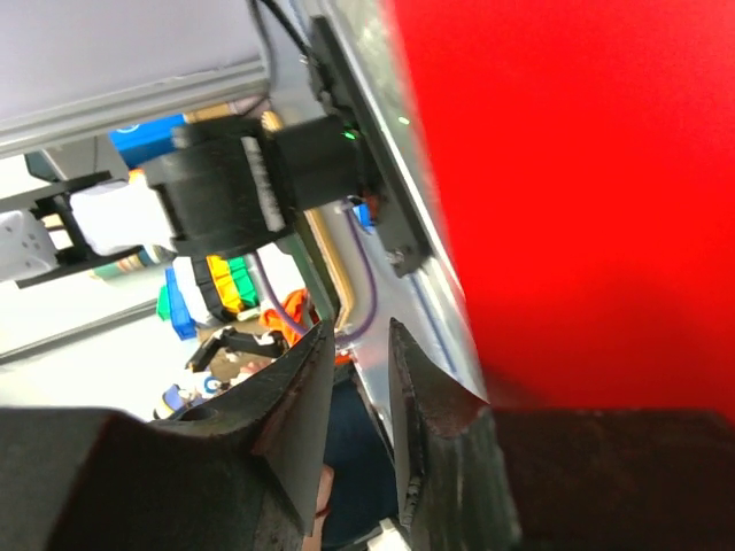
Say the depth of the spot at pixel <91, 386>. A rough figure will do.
Approx. 2380 millimeters
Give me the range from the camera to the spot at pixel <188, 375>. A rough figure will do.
Approx. 1033 millimeters
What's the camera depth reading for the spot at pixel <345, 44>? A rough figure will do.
Approx. 316 millimeters
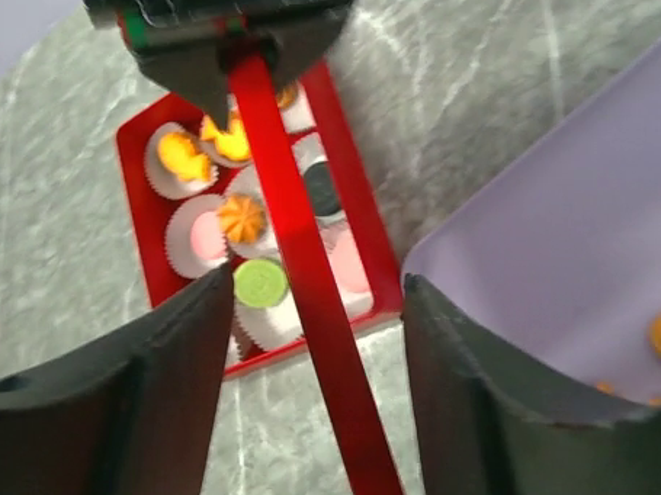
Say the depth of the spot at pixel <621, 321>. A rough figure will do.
Approx. 369 millimeters
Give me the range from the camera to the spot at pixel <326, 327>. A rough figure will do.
Approx. 149 millimeters
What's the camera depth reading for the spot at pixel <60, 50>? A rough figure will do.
Approx. 676 millimeters
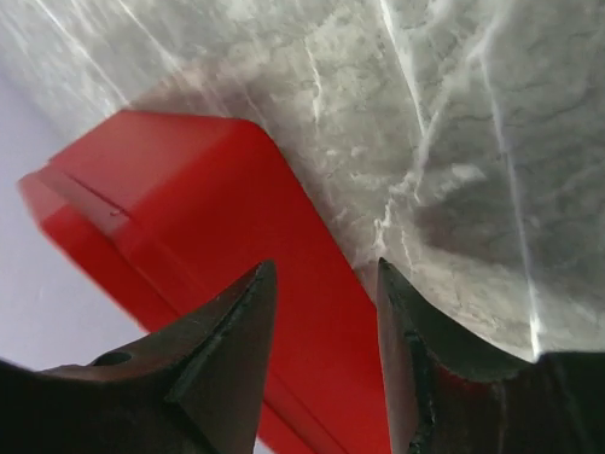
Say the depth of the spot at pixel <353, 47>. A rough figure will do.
Approx. 107 millimeters
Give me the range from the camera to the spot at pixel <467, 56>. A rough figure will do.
Approx. 85 millimeters
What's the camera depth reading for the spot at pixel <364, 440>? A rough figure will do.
Approx. 237 millimeters
